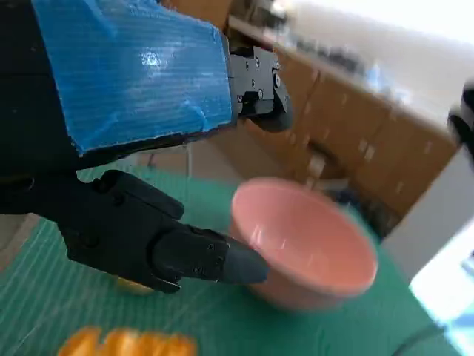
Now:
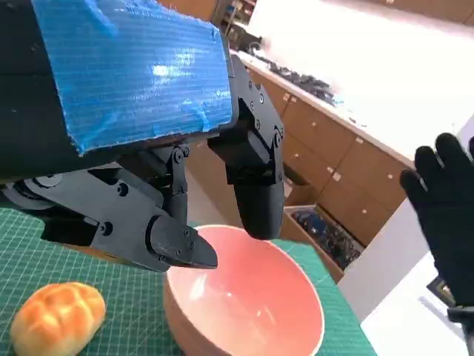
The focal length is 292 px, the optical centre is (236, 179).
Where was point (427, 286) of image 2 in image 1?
[471, 253]
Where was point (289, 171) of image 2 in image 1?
[319, 147]
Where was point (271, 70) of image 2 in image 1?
[297, 46]
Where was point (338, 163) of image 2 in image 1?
[372, 136]
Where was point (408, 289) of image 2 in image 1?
[452, 254]
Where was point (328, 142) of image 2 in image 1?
[360, 115]
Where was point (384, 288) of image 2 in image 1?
[425, 254]
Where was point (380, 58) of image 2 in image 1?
[414, 22]
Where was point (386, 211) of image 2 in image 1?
[425, 182]
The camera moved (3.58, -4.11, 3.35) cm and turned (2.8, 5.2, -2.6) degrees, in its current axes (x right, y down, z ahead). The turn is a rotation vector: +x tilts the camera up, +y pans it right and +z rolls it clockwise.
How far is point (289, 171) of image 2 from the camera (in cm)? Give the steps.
Same point in image 1: (319, 147)
Lens distortion: small
Without the rotation = (319, 147) rotated by (-2.8, -5.2, 2.6) degrees = (292, 165)
Shift in y = 165 − 171 = -6 px, too small to triangulate
Depth by eye ≈ 212.1 cm
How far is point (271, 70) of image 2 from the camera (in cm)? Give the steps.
Same point in image 1: (297, 46)
Lens distortion: small
Without the rotation = (297, 46) rotated by (-2.8, -5.2, 2.6) degrees = (274, 67)
Shift in x = 274 − 271 = 3 px, too small to triangulate
Depth by eye ≈ 262.1 cm
